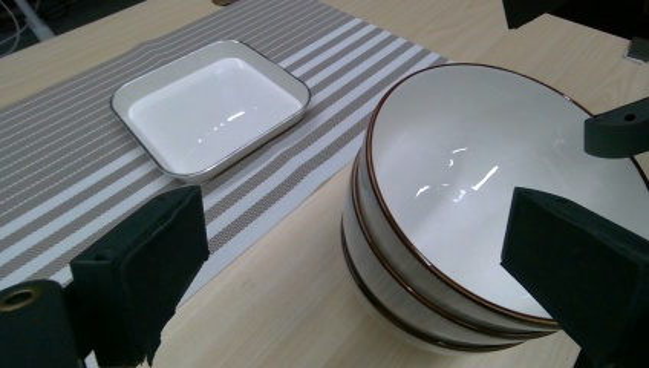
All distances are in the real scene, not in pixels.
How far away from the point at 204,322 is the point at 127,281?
17.0 cm

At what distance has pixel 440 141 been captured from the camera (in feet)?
0.580

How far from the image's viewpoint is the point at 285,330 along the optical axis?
0.680 ft

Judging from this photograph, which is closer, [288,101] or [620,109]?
[620,109]

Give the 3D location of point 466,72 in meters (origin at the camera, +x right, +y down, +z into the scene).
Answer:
(0.067, -0.053, 0.158)

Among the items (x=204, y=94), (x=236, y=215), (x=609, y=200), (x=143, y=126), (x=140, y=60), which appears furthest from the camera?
(x=140, y=60)

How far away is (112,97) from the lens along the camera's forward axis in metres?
0.310

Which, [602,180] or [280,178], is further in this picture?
[280,178]

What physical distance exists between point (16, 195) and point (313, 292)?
25.7cm

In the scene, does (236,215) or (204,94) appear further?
(204,94)

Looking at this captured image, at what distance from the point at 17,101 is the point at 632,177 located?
0.494 meters

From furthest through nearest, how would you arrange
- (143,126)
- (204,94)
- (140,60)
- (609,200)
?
(140,60), (204,94), (143,126), (609,200)

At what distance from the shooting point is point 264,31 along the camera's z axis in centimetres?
41.0

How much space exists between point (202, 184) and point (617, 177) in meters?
0.262

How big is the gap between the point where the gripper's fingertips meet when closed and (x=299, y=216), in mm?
145

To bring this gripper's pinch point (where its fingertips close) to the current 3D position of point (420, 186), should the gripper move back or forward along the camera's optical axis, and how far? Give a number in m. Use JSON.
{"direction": "forward", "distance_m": 0.065}

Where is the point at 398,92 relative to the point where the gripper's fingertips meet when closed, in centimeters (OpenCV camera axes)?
(2.3, -4.8, 3.4)

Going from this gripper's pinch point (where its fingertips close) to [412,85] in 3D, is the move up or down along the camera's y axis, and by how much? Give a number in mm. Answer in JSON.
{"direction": "up", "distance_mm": 53}

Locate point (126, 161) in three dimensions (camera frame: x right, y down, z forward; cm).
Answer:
(-17.3, -2.0, 28.9)

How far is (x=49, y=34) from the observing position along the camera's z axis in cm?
152.4

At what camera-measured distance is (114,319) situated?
2.38 inches

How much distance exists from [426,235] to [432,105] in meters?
0.067

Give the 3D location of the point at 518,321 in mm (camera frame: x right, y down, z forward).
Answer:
(55, 39, 94)

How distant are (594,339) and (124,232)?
9.8 cm

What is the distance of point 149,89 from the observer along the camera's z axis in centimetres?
33.5

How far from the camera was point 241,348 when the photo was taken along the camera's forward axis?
0.201 m

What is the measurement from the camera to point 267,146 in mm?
297
